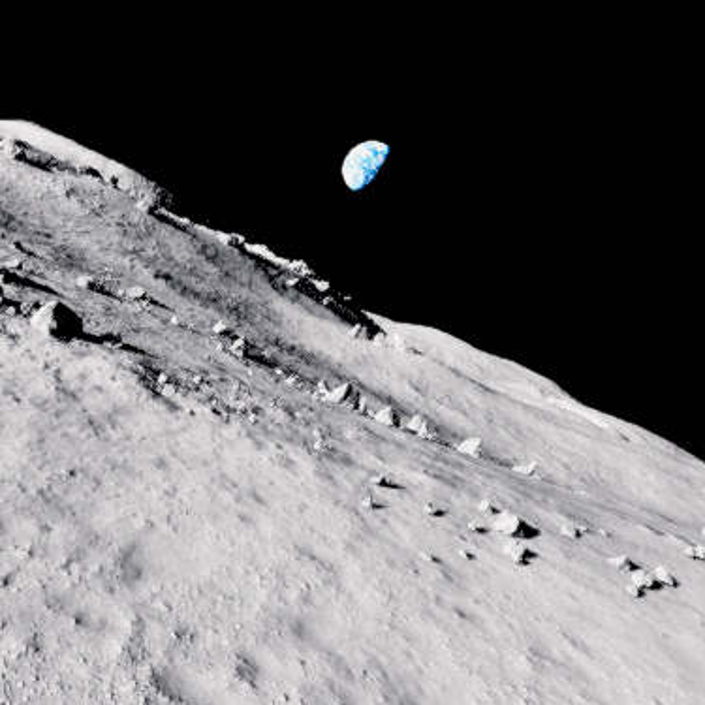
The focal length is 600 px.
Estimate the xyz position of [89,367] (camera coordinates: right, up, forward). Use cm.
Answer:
(-790, -52, 1777)

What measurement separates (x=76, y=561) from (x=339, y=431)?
42.1 feet

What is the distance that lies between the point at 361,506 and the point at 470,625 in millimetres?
4313

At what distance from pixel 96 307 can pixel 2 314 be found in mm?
14982

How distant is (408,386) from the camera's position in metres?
79.4

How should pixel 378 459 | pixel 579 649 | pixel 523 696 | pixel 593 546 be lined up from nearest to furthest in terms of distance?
pixel 523 696 → pixel 579 649 → pixel 593 546 → pixel 378 459

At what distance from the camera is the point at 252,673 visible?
6.86 metres

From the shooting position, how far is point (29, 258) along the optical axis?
44.0m

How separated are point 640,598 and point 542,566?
2029mm

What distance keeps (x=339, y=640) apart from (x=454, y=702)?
170cm

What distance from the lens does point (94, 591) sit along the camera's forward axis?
7394 mm

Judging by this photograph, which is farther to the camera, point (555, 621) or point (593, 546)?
point (593, 546)

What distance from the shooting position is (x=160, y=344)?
95.4 ft

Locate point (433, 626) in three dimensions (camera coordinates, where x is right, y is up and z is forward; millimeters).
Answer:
(1257, -4320, 9083)

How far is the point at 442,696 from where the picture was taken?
757 centimetres

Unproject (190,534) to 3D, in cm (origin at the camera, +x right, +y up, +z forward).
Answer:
(-268, -304, 958)

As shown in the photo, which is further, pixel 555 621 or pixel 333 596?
pixel 555 621

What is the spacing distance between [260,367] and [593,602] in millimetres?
32189

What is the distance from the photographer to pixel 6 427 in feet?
36.8

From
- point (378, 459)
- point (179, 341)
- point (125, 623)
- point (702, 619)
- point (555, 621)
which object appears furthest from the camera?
point (179, 341)

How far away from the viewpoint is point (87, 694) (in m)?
5.76

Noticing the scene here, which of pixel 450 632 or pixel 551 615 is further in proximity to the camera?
pixel 551 615

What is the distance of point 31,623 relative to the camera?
645 centimetres
